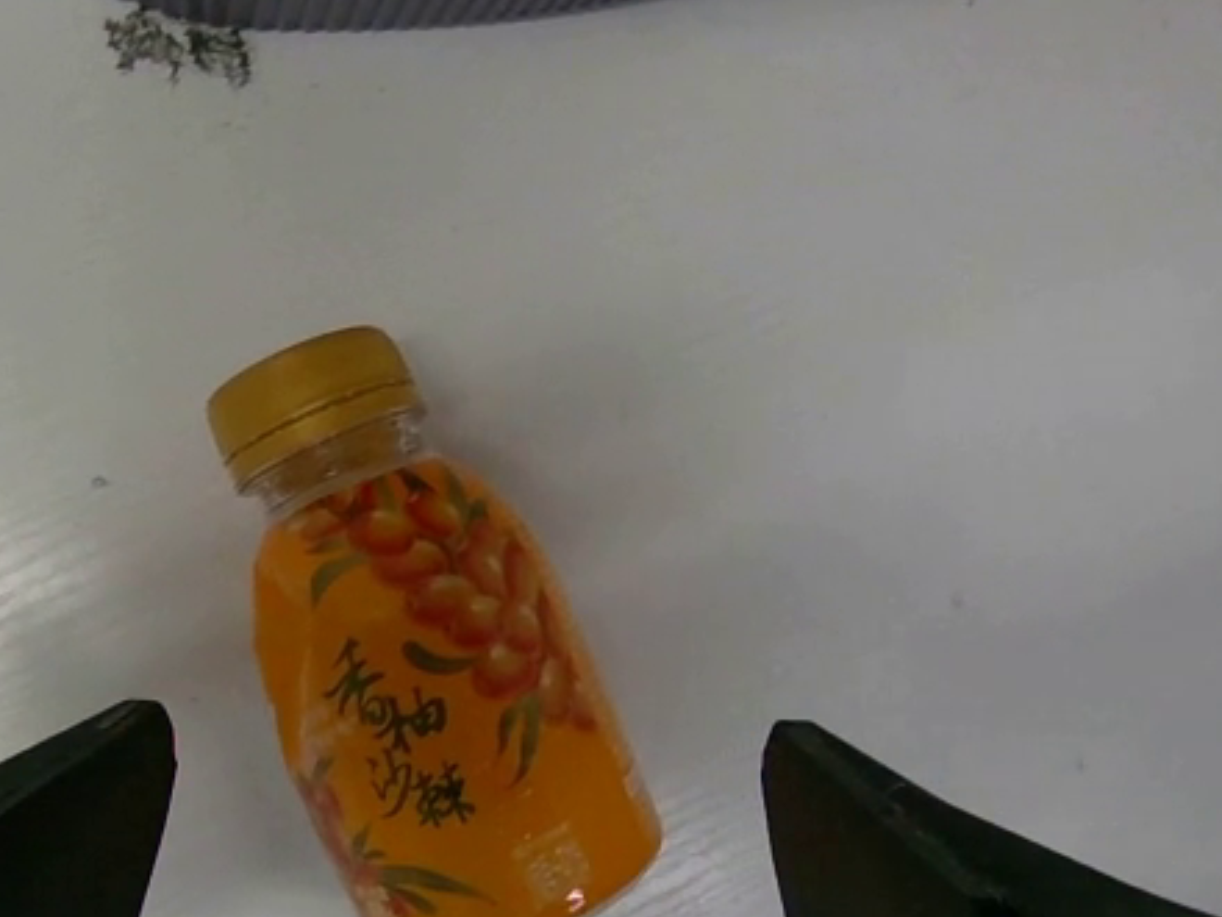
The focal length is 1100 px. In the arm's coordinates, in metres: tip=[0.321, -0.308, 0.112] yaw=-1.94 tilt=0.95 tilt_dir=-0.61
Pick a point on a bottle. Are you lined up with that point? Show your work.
Bottle: pixel (454, 746)
Where the gripper would land if lowered straight down: (392, 721)
Offset right in the image ≈ 0.010 m
Offset up in the image ≈ -0.005 m
Image right, in the arm's axes = (cos(yaw), sin(yaw)) = (cos(-1.94), sin(-1.94)) = (-0.361, -0.933)
Image up, in the arm's axes = (-sin(yaw), cos(yaw)) = (0.933, -0.361)
Move = offset right * image right + offset up * image up = 0.010 * (-0.361, -0.933) + (-0.005) * (0.933, -0.361) = (-0.008, -0.008) m
New position = tip + move = (0.321, -0.308) + (-0.008, -0.008) = (0.313, -0.316) m
Length of the move = sqrt((-0.008)^2 + (-0.008)^2) = 0.011 m
Lined up (within 0.02 m)? 0.011 < 0.02, so yes
